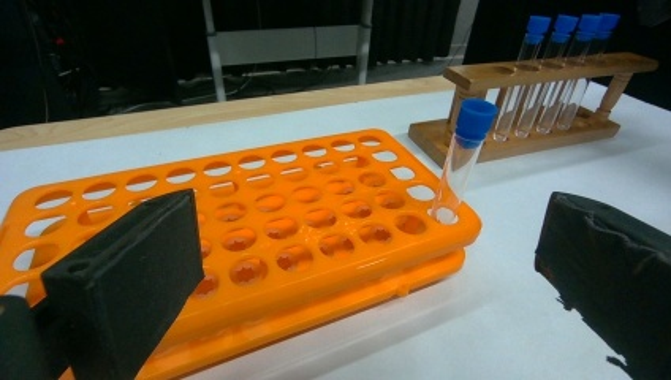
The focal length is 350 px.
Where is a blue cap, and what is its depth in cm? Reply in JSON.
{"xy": [478, 111], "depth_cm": 15.3}
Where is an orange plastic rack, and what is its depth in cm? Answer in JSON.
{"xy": [325, 241], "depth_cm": 18.1}
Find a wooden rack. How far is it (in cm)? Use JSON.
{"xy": [477, 78], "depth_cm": 27.6}
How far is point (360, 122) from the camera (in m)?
0.392
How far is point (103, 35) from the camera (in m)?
1.534
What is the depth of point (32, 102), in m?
1.118
